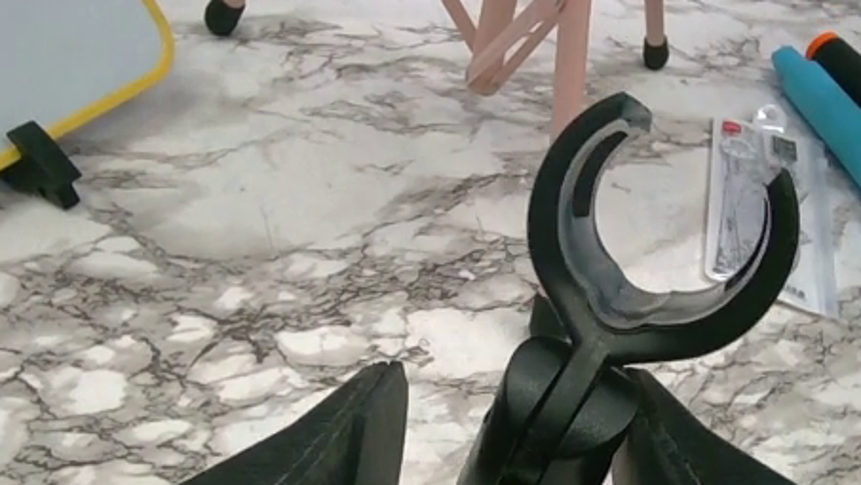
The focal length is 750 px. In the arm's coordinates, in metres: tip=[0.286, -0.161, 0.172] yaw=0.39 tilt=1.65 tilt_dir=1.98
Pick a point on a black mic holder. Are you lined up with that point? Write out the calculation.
Black mic holder: at (614, 335)
Where the gripper would land if lowered vertically: (506, 385)
Error right in the image: about 0.011 m
Error up in the image: about -0.012 m, after correcting for the viewing angle (in raw pixels, the point is above the landing spot)
Image right, in the arm's axes = (cos(yaw), sin(yaw)) = (cos(0.39), sin(0.39)) = (0.925, 0.380)
Image up, in the arm's axes = (-sin(yaw), cos(yaw)) = (-0.380, 0.925)
Move = error right * image right + error up * image up = 0.011 * (0.925, 0.380) + (-0.012) * (-0.380, 0.925) = (0.015, -0.007) m
Target = tip + move = (0.286, -0.161) + (0.015, -0.007) = (0.301, -0.168) m
Distance to move = sqrt(0.015^2 + (-0.007)^2) = 0.017 m
Lined up (within 0.02 m)? 0.017 < 0.02, so yes
